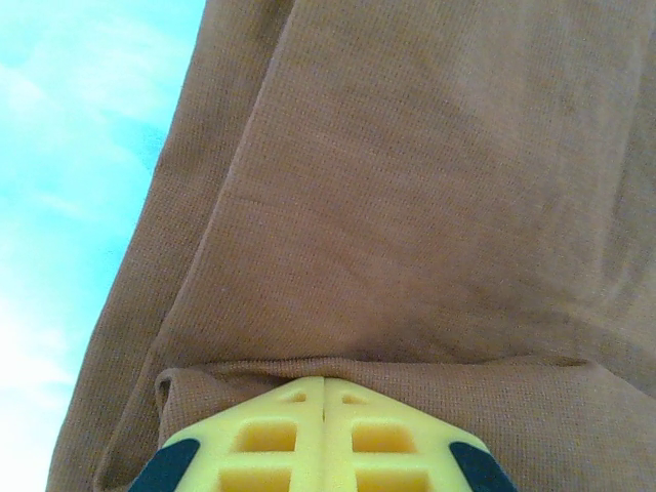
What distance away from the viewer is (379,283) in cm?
9.5

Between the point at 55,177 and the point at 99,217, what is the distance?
0.013m

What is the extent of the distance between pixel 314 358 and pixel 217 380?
21 millimetres

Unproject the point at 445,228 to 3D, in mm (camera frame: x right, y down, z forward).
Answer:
(30, -5, 96)

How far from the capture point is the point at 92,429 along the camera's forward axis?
88 millimetres

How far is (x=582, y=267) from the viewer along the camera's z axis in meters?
0.110

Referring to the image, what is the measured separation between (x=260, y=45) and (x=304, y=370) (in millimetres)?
74

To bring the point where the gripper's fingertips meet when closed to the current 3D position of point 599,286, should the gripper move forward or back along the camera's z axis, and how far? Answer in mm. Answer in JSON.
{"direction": "forward", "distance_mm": 19}

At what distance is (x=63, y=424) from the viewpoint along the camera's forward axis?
89 mm

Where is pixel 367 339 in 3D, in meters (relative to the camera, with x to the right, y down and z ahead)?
(0.011, 0.021, 0.095)

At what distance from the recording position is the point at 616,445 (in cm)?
9.6

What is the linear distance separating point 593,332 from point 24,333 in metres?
0.147

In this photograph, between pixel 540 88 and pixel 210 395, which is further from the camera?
pixel 540 88

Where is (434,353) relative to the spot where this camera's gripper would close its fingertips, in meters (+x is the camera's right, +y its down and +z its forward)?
(0.028, -0.008, 0.008)

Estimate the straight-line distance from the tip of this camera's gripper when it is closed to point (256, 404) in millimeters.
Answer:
22

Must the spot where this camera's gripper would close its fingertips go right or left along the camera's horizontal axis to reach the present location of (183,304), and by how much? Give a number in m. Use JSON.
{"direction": "left", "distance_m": 0.030}

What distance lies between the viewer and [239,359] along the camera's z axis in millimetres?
87

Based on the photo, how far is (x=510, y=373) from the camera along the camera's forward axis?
3.77 inches

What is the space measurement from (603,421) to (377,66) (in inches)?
3.92

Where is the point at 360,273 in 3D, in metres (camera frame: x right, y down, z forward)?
(0.009, 0.005, 0.093)

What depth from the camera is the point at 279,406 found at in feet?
0.249

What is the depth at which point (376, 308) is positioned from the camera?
9.5 centimetres

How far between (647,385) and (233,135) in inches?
5.36
